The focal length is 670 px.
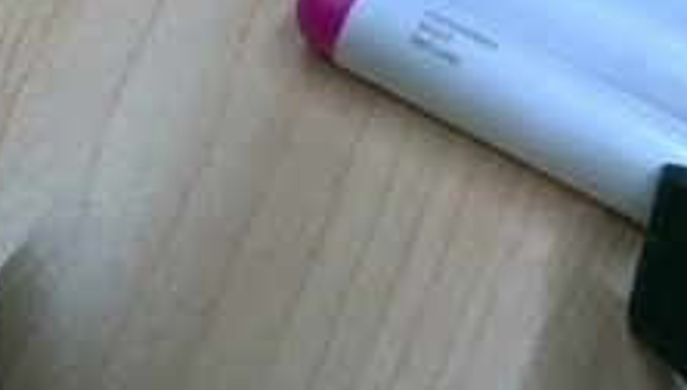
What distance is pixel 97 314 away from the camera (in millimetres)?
112

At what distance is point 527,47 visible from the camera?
0.414 feet

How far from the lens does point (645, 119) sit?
0.336 ft

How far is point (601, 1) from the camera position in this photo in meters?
0.129

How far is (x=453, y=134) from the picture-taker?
135 mm

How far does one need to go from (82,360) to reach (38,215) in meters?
0.028

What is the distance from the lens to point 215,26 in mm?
138

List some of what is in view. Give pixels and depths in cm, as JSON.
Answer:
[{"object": "magenta-ended marker", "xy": [536, 91], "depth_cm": 11.4}]

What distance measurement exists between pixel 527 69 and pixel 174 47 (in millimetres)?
68

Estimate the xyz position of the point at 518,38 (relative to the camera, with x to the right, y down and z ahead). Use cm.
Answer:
(3.1, -2.8, 12.8)

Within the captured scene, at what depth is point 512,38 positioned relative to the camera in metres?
0.127

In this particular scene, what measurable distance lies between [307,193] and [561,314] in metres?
0.050

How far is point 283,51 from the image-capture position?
0.452ft

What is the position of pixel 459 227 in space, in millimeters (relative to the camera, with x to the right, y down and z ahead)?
(21, 6, 127)

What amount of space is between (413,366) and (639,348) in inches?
1.58
